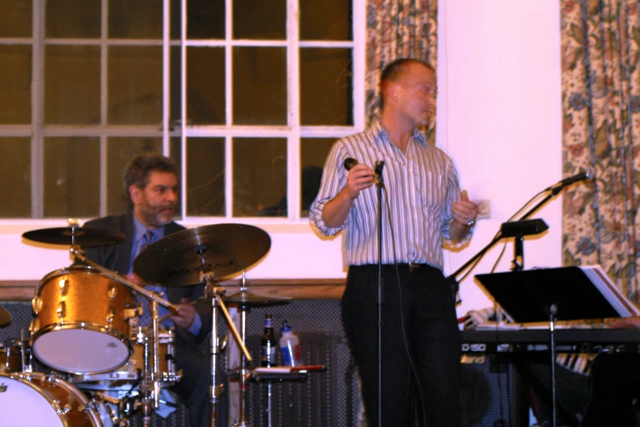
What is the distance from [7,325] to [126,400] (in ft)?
3.16

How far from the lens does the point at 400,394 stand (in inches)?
122

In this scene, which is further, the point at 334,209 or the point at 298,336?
the point at 298,336

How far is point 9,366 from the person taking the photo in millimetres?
4093

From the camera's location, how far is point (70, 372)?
3.94 metres

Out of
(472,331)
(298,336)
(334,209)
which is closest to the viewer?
(334,209)

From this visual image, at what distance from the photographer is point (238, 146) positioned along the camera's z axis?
5192 mm

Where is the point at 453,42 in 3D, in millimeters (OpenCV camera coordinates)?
(803, -1032, 5093)

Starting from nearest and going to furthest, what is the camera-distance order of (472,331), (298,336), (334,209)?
(334,209), (472,331), (298,336)

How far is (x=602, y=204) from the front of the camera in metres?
4.97

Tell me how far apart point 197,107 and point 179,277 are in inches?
67.1

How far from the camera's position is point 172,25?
17.0 feet

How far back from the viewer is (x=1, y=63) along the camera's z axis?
5.17 metres

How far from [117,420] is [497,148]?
2.65 metres

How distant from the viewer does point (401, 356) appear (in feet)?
10.3

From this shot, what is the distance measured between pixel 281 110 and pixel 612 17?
2.07 m

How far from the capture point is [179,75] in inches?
203

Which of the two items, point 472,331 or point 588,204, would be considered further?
point 588,204

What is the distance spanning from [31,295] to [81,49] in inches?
60.4

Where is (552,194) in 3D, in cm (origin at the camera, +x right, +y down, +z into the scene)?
(104, -9, 377)

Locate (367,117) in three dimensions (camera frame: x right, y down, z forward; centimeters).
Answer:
(28, -56, 493)

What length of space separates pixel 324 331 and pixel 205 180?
1.16 m

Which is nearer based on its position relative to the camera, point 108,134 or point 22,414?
point 22,414
